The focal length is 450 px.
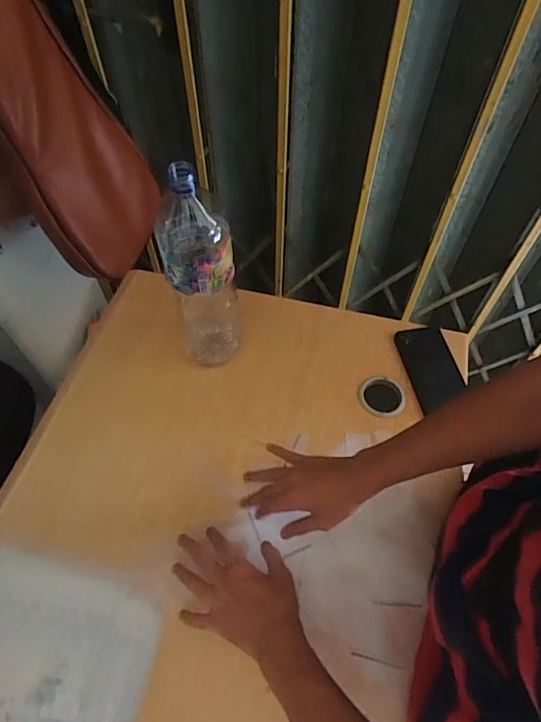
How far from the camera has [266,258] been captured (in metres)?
1.040

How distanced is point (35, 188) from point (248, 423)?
487 millimetres

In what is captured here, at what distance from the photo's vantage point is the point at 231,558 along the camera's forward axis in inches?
19.89

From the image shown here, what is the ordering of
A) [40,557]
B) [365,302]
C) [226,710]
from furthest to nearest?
1. [365,302]
2. [40,557]
3. [226,710]

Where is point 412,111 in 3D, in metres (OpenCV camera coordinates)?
(0.243, -0.427, 0.773)

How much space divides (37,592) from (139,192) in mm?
679

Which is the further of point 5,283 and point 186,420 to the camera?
point 5,283

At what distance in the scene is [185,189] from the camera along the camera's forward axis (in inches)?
17.94

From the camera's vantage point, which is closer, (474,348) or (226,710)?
(226,710)

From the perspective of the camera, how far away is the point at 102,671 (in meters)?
0.485

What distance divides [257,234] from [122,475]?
67.7cm

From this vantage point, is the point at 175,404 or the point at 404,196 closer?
the point at 175,404

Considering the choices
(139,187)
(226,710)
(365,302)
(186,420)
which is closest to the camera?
(226,710)

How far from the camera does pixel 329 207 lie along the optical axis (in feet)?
3.189

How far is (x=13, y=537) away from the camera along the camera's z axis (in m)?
0.552

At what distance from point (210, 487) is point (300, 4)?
0.685 metres

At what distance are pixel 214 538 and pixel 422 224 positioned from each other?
0.803 metres

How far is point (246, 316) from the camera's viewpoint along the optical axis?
0.724 m

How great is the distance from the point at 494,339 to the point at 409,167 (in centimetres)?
49.7

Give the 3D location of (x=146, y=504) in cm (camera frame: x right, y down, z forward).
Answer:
(-15.8, 18.4, 57.9)

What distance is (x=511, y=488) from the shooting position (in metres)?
0.464

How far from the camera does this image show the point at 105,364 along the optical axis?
0.700m

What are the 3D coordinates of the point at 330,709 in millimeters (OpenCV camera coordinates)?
(44, 254, 329)
